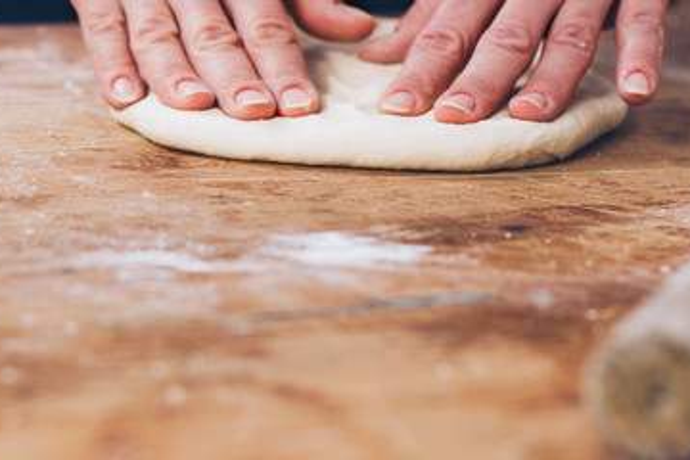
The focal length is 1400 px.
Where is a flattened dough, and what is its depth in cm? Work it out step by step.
Position in the image: (378, 133)
Endpoints: (114, 114), (612, 129)
Apparent size = √((612 - 114)² + (129 - 114)²) = 498 px
Actual size ≈ 18.1 cm
Depth = focal length · actual size / apparent size = 1400 · 18.1 / 498 = 50.9 cm
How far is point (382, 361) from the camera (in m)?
0.37
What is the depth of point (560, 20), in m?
0.56
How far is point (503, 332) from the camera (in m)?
0.38
